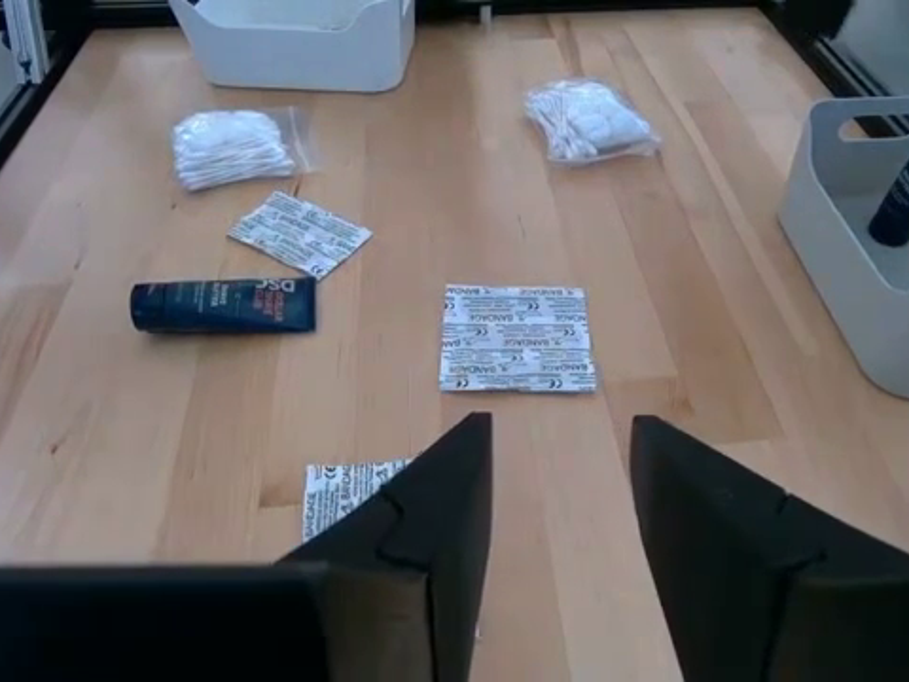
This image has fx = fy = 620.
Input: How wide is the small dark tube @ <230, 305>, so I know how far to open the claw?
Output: 3.2 centimeters.
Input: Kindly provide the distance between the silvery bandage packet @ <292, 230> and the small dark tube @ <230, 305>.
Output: 9.0 centimeters.
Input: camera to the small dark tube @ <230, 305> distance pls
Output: 36.8 centimeters.
